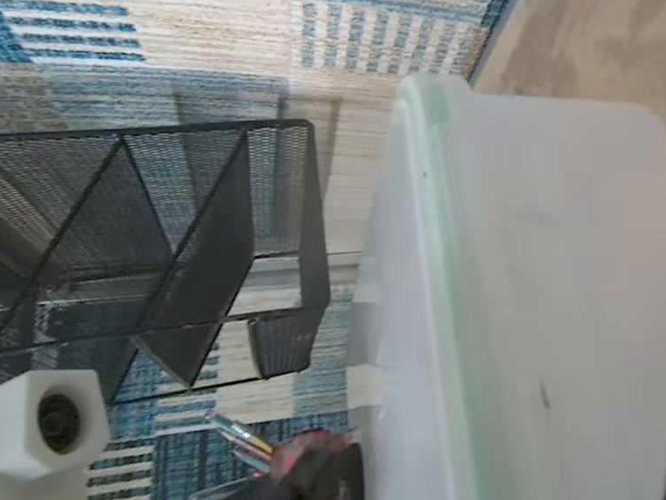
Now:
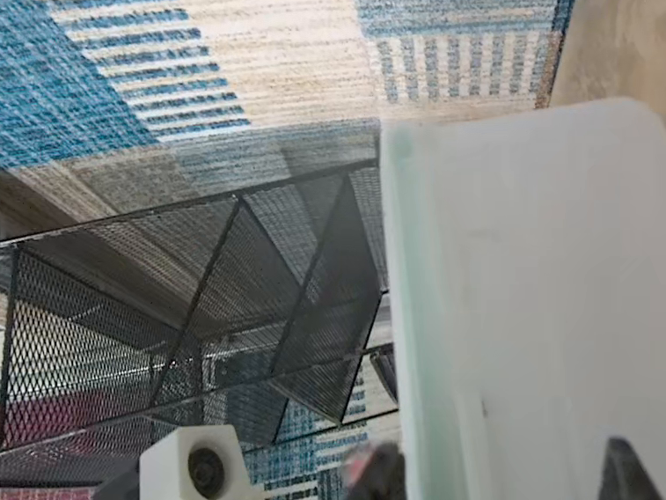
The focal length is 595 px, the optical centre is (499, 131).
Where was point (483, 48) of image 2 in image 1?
[410, 30]
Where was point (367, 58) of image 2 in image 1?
[289, 16]
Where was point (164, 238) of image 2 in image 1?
[15, 169]
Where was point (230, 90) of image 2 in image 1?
[130, 21]
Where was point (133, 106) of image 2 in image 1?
[9, 17]
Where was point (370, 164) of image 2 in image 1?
[273, 124]
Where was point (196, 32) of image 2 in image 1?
out of view
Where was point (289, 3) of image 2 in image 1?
out of view
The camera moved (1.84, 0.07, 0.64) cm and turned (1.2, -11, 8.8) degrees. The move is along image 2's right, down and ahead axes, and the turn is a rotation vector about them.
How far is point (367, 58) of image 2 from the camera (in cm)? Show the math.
Match in image 1: (289, 16)
Lens distortion: small, but non-square pixels can throw off triangulation
Depth ≈ 36.3 cm
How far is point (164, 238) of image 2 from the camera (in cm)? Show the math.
Match in image 1: (15, 169)
Lens distortion: small, but non-square pixels can throw off triangulation
Depth ≈ 51.6 cm
